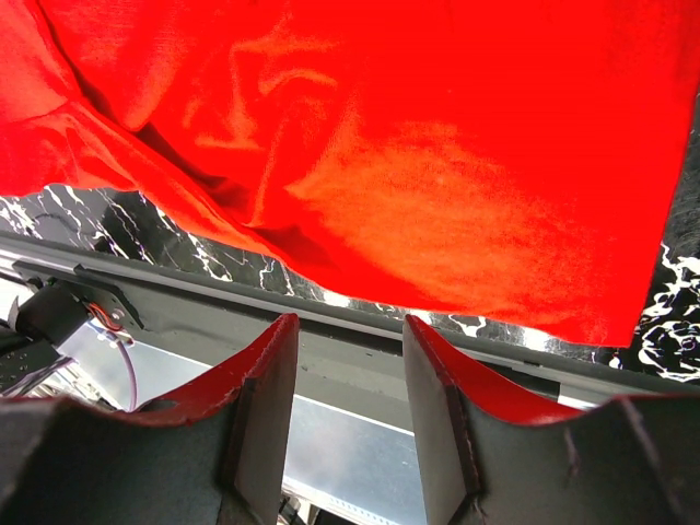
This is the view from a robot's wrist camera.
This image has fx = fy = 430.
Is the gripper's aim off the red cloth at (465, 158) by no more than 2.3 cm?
no

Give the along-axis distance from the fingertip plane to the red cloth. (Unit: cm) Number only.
8.3

